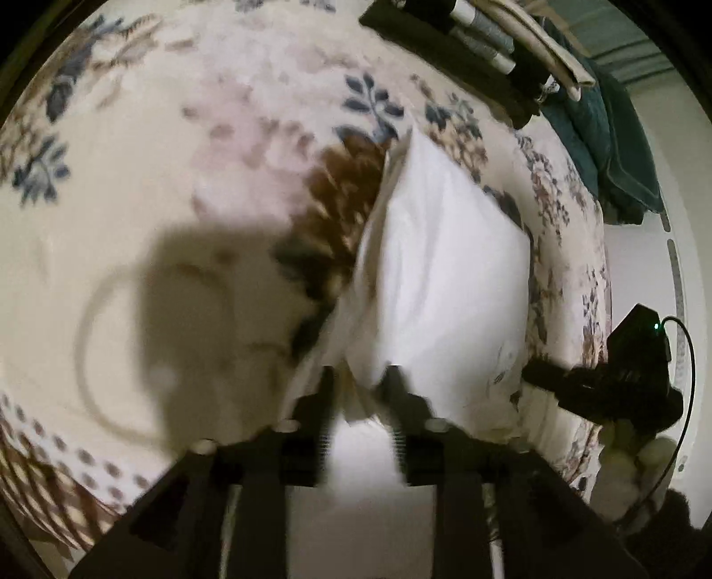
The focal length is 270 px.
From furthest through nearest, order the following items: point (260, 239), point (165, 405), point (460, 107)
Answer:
point (460, 107) → point (260, 239) → point (165, 405)

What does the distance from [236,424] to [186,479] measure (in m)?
0.069

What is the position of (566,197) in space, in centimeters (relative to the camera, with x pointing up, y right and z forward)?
(20.5, 42.7, 40.8)

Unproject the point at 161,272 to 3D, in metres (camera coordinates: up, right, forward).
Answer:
(0.013, -0.095, 0.108)

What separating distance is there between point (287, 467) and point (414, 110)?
0.280 metres

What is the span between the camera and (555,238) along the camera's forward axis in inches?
13.42

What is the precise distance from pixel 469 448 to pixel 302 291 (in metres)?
0.110

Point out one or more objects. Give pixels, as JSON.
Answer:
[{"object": "dark teal folded blanket", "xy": [609, 147]}]

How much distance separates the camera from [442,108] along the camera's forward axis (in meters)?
0.235

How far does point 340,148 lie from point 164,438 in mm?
204

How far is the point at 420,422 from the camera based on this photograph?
79 millimetres

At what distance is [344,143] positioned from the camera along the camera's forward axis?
16.9cm

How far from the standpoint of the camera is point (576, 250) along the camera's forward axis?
0.399 metres

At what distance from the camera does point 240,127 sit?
0.134 meters

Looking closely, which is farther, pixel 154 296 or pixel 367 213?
pixel 367 213

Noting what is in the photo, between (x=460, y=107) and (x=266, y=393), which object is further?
(x=460, y=107)

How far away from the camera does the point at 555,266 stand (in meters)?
0.326

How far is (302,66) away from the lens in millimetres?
162
